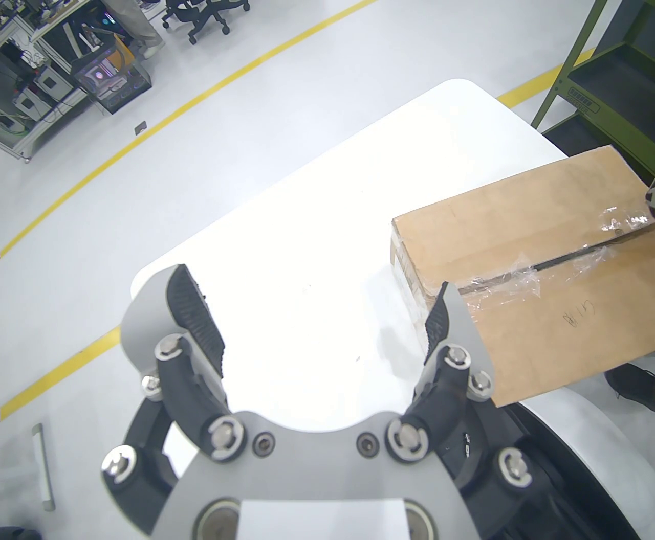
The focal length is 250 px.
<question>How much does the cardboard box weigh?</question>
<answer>The photo can't show how much the box weighs.</answer>
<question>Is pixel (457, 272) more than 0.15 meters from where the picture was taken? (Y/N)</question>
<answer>Y.</answer>
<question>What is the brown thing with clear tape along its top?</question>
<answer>A cardboard box.</answer>
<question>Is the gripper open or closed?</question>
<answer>It's open.</answer>
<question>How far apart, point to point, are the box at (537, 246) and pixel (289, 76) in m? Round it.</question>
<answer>1.9</answer>
